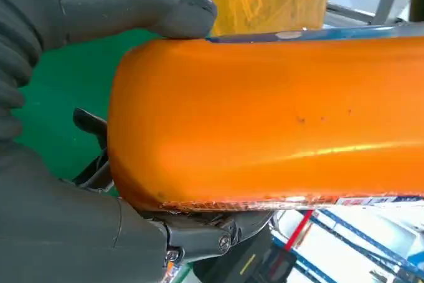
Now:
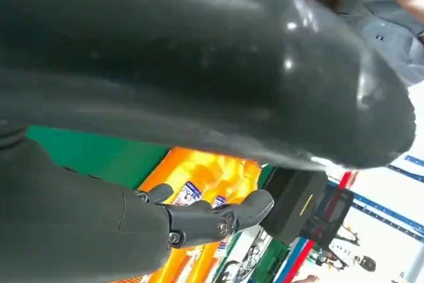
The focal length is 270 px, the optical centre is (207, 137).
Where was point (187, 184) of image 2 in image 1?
hidden
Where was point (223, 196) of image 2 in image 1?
hidden
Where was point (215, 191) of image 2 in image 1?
hidden
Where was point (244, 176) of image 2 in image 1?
hidden
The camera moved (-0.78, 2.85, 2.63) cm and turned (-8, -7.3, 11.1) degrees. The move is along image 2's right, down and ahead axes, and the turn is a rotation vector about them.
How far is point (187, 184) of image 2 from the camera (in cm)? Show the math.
Match in image 1: hidden, so can't triangulate
Depth by eye ≈ 31.6 cm
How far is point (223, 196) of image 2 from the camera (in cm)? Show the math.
Match in image 1: hidden, so can't triangulate
Depth by eye ≈ 40.1 cm
